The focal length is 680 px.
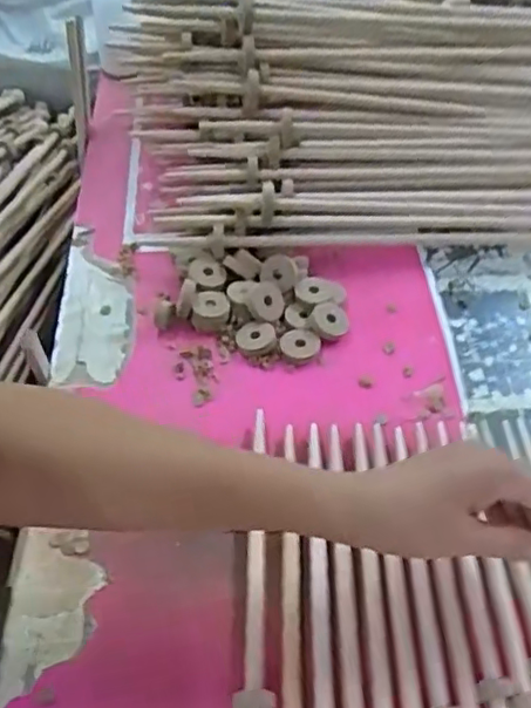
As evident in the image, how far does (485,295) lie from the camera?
66.5 centimetres

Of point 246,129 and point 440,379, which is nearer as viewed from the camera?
point 440,379

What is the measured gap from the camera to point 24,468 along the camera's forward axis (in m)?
0.35

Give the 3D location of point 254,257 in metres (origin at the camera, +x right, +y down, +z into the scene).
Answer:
(-0.009, -0.084, 0.655)

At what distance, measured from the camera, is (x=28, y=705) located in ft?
1.31

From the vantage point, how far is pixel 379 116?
0.73 metres

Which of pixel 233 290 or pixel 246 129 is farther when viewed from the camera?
pixel 246 129

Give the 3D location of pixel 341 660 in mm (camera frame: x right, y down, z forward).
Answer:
(46, 186, 384)

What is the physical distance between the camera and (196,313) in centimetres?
62.3

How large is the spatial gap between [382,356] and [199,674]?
31.2cm

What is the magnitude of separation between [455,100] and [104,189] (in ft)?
1.32

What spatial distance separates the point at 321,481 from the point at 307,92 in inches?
18.87

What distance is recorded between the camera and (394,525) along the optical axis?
1.225 ft

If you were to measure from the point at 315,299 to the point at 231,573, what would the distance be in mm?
268

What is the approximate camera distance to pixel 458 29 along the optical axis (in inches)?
31.55

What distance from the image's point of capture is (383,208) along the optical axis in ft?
2.29

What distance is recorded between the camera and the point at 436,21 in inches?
31.63

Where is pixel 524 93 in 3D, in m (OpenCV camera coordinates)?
(0.275, -0.267, 0.764)

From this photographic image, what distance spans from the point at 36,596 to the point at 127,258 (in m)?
0.36

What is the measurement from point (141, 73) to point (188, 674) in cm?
68.4
